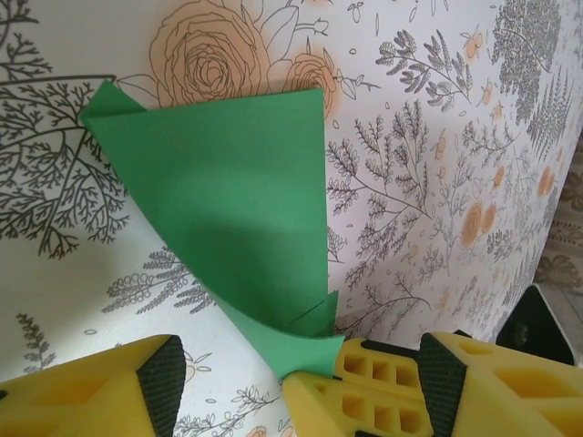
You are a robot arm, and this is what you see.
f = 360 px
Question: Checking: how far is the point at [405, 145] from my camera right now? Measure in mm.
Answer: 191 mm

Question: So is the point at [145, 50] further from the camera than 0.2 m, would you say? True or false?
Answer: False

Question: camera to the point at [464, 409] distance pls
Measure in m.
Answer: 0.07 m

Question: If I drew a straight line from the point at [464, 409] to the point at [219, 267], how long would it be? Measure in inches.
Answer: 3 in

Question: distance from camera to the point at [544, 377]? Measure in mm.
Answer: 68 mm

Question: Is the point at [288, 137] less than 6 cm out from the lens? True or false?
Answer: False

